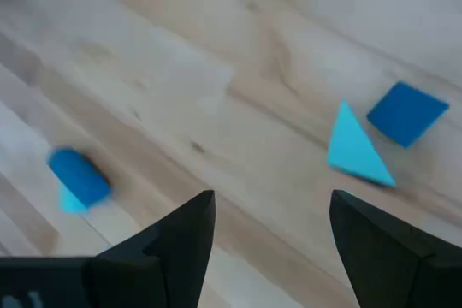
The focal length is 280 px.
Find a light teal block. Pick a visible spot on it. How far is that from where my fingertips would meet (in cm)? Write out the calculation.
Where the fingertips would meet: pixel (276, 202), depth ≈ 10.9 cm
Light teal block: pixel (352, 155), depth ≈ 16.3 cm
Ahead = object depth - fingertip depth = 16.3 - 10.9 = 5.4 cm
Right of the fingertips ≈ 5.0 cm
Down from the fingertips ≈ -1.8 cm
Straight-line distance = √(ahead² + right² + down²) = √(5.4² + 5.0² + (-1.8)²) = 7.6 cm
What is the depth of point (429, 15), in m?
0.168
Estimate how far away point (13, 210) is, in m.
0.361
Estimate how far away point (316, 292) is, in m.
0.208
